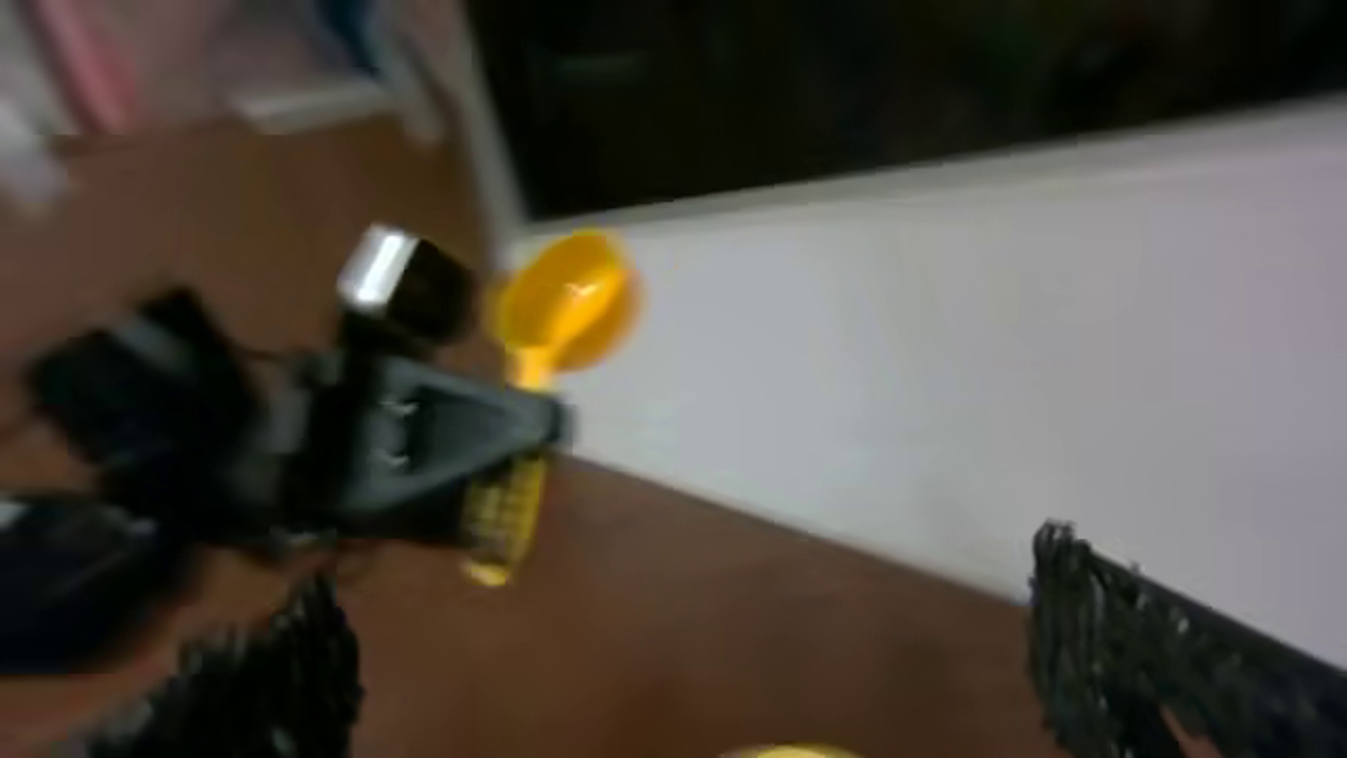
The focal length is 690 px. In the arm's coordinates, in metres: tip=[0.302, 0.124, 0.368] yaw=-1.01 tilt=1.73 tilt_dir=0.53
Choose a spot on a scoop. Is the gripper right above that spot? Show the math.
Scoop: pixel (563, 300)
Where the gripper would land: below the picture
Gap right in the picture ~ -0.043 m
Gap up in the picture ~ 0.219 m
Picture right, in the arm's axes = (cos(yaw), sin(yaw)) = (cos(-1.01), sin(-1.01)) = (0.532, -0.847)
Picture up, in the arm's axes = (-sin(yaw), cos(yaw)) = (0.847, 0.532)
Move = gap right * picture right + gap up * picture up = -0.043 * (0.532, -0.847) + 0.219 * (0.847, 0.532) = (0.163, 0.153) m
New position = tip + move = (0.302, 0.124) + (0.163, 0.153) = (0.465, 0.277) m
Distance to move = sqrt(0.163**2 + 0.153**2) = 0.224 m
Lined up (within 0.02 m)? 0.224 >= 0.02, so no
